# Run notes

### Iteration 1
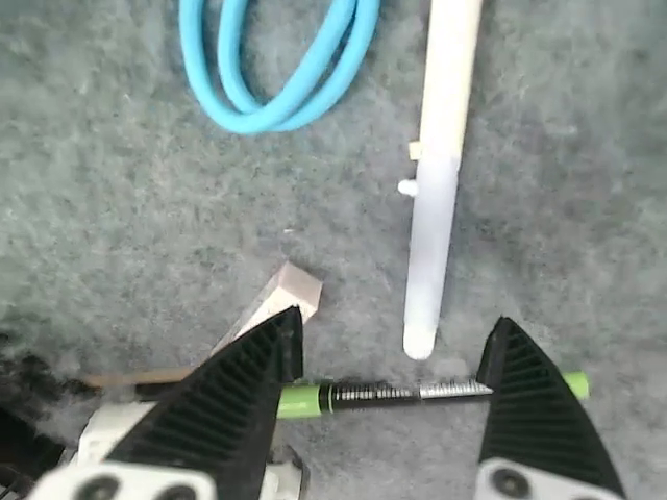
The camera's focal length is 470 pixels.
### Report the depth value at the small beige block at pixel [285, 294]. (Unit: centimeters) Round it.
15 cm

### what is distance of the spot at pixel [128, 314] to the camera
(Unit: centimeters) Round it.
18 cm

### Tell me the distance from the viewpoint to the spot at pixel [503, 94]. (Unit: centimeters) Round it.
13 cm


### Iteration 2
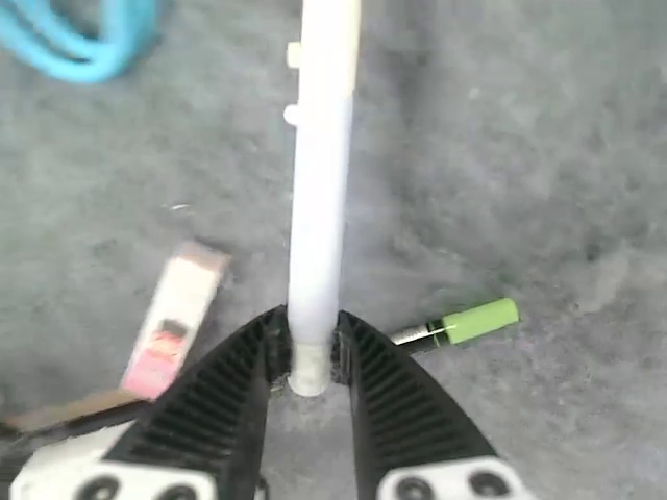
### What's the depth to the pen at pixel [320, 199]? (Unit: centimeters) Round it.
11 cm

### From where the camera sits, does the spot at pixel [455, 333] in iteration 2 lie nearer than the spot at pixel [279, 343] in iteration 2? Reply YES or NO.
NO

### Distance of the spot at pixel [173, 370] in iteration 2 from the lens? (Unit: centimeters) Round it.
17 cm


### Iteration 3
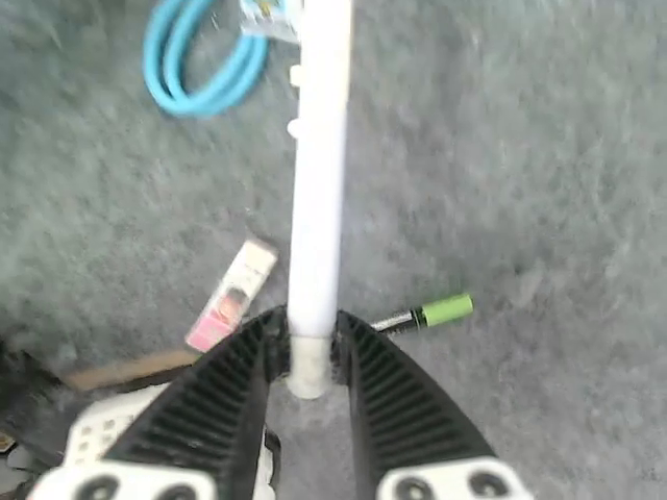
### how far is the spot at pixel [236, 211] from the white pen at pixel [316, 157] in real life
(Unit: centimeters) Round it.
11 cm


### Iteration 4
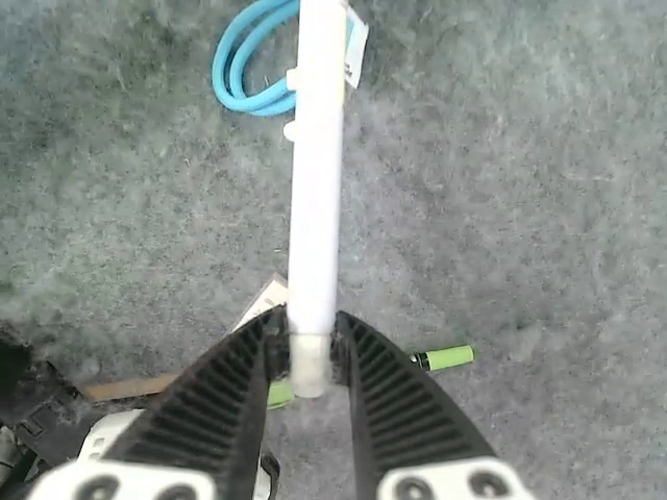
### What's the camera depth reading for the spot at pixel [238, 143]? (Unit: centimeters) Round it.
23 cm

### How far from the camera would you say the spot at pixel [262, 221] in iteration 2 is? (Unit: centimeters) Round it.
16 cm

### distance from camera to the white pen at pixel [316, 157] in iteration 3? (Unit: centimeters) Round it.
12 cm

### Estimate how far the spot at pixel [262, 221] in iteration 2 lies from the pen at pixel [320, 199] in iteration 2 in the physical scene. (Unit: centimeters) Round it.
5 cm

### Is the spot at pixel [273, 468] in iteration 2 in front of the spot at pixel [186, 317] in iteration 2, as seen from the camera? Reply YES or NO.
NO

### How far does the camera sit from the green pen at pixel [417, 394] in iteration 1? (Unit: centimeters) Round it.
18 cm

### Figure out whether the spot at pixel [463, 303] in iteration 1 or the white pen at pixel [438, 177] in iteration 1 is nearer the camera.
The white pen at pixel [438, 177] in iteration 1

